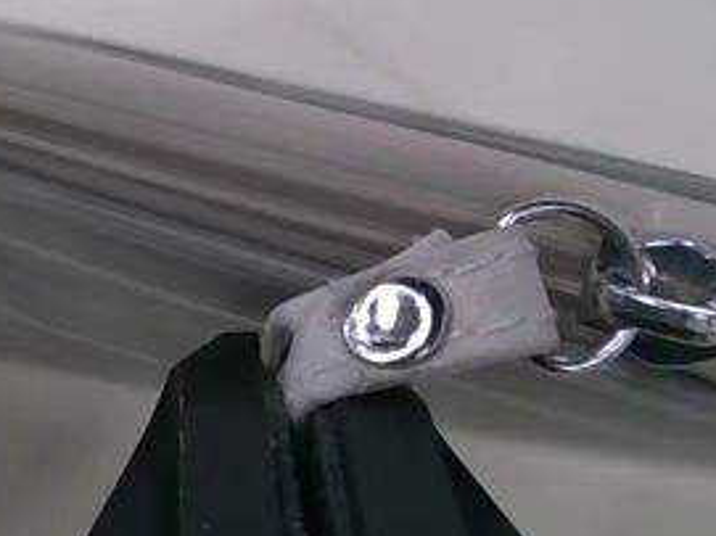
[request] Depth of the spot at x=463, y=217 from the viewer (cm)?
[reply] 8.9 cm, roughly.
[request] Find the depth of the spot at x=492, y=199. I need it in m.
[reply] 0.088 m or so.
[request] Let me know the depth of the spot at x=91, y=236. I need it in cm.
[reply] I'd say 9.1 cm.
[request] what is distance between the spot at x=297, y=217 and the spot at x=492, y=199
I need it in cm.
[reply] I get 1.6 cm.
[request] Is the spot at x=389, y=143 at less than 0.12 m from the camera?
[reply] Yes.
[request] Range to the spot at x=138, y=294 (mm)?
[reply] The spot at x=138, y=294 sits about 97 mm away.
